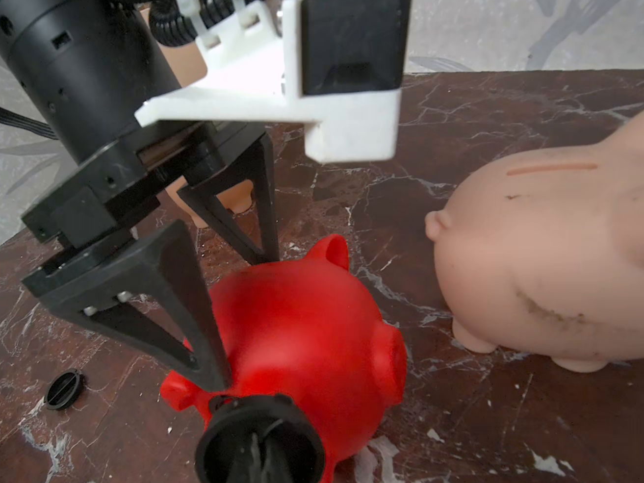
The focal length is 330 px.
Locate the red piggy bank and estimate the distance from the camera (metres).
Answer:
(300, 330), 0.145 metres

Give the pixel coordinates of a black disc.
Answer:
(230, 437)

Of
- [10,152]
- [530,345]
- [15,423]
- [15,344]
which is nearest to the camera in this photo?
[530,345]

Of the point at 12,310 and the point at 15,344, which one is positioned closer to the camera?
the point at 15,344

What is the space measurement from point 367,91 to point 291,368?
0.327 ft

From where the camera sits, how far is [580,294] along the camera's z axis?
6.54 inches

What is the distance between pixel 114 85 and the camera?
0.11 metres

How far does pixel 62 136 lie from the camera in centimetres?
11.7

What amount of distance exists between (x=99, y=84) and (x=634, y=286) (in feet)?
0.73

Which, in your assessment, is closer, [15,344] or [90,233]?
[90,233]

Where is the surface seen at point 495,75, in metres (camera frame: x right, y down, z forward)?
(0.205, -0.189, 0.470)

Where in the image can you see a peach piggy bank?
(581, 268)

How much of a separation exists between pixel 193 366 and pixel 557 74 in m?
0.49

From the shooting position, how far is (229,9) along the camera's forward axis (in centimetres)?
10.2

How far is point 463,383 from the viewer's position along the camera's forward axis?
0.22m

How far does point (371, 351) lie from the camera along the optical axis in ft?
0.51

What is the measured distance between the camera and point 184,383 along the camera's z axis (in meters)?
0.15

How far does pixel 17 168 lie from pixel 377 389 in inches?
28.00

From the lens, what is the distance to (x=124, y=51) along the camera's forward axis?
0.12 metres

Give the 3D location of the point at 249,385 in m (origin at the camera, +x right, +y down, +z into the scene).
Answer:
(-0.032, 0.058, 0.136)
